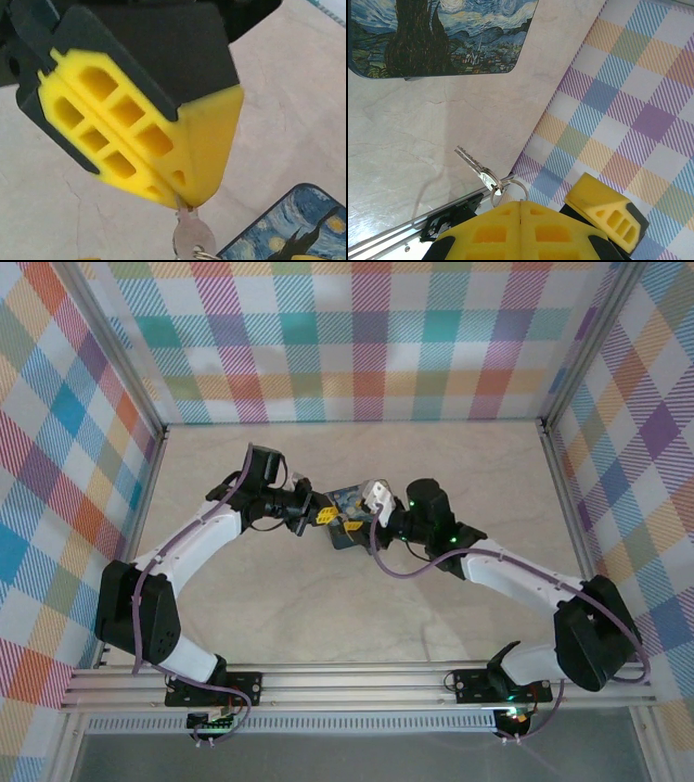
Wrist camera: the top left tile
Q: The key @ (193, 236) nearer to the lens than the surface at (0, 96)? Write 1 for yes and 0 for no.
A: 1
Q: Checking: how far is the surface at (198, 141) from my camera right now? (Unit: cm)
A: ~10.6 centimeters
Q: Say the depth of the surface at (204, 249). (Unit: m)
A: ~0.120 meters
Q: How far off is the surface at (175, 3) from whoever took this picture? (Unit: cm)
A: ~12.7 centimeters
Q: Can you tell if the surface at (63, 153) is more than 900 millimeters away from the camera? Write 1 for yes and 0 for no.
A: 0
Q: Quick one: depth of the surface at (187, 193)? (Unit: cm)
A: ~11.7 centimeters
